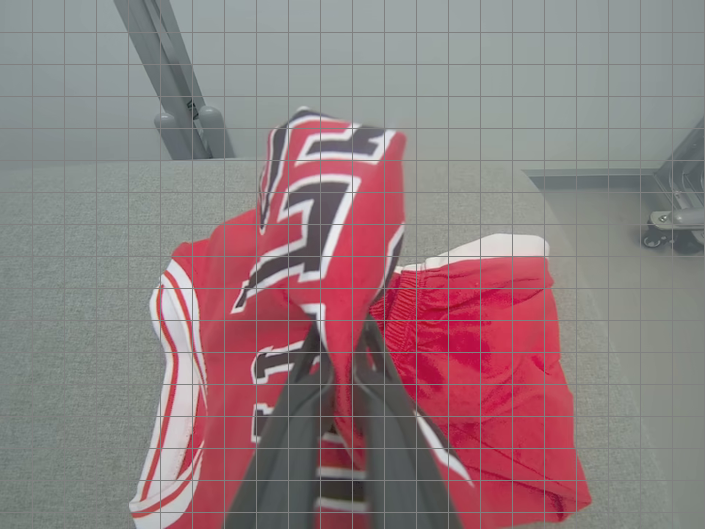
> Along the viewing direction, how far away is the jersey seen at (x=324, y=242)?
around 0.086 m
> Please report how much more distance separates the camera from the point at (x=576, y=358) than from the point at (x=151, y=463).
around 0.058 m
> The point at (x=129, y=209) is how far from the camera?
around 0.334 m
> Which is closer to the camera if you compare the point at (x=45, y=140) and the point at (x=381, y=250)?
the point at (x=381, y=250)
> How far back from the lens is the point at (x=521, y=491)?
around 0.184 m
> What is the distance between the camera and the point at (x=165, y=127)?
around 0.652 m
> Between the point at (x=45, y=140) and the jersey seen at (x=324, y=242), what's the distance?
around 0.825 m
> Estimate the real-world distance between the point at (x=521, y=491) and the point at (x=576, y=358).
around 0.111 m
